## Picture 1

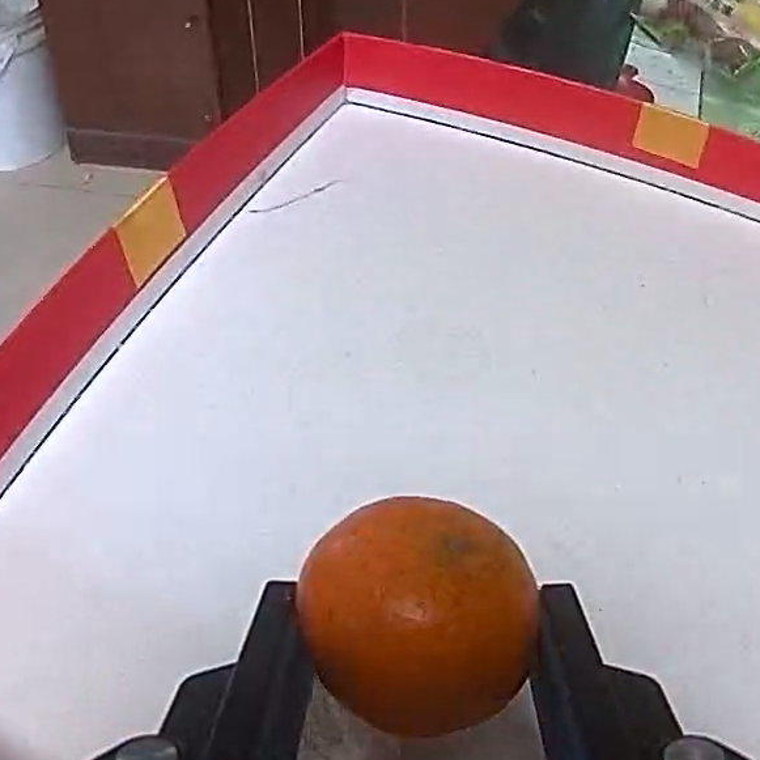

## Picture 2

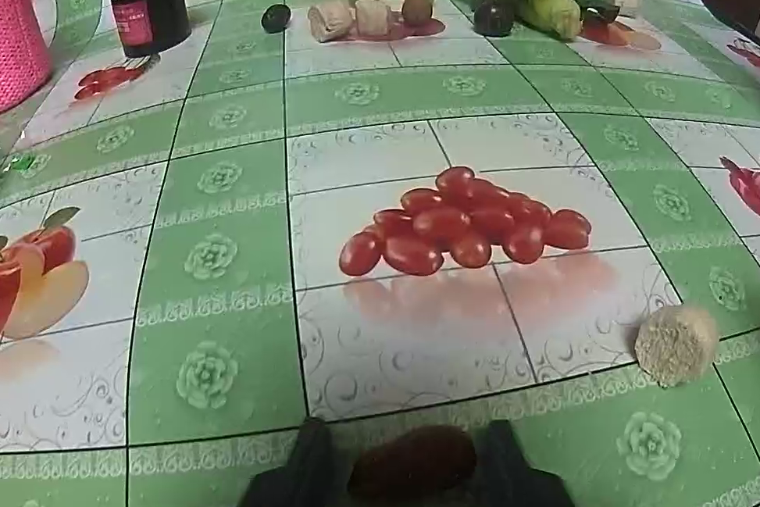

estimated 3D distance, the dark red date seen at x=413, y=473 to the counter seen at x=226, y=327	77 millimetres
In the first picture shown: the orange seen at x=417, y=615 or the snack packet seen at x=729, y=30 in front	The orange
